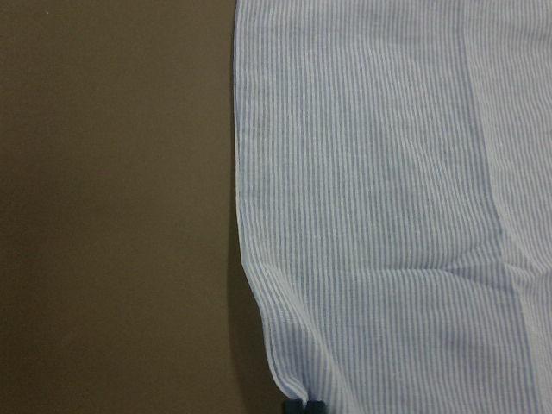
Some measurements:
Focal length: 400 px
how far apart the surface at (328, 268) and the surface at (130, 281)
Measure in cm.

It's about 8.9 cm.

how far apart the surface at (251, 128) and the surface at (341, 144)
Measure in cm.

It's about 4.7 cm.

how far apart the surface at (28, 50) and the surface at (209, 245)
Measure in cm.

It's about 13.7 cm.

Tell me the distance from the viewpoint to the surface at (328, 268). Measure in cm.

I'd estimate 18.9 cm.

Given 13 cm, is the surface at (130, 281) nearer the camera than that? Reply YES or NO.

NO

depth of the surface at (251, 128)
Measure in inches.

8.0 in from the camera.

